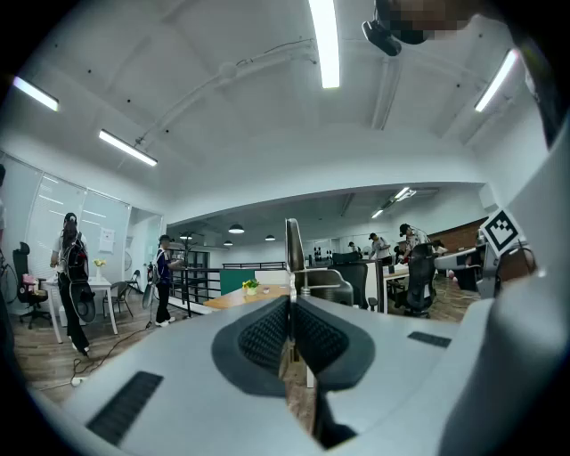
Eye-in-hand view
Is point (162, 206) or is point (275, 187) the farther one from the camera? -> point (162, 206)
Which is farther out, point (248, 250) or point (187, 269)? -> point (248, 250)
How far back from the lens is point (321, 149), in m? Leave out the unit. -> 2.2
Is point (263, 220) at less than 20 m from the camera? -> Yes.
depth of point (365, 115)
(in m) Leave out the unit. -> 2.0
